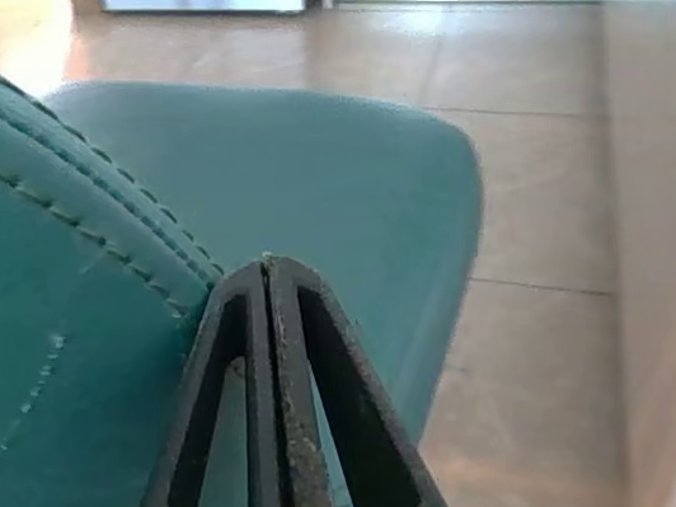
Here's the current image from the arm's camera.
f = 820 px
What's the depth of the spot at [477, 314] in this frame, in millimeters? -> 1269mm.
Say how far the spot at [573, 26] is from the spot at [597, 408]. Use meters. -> 1.345m.
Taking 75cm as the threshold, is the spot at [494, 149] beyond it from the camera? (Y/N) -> Y.
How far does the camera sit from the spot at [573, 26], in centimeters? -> 219.0cm.
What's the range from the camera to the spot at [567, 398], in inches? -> 44.3in.
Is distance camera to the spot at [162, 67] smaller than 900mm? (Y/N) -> N.
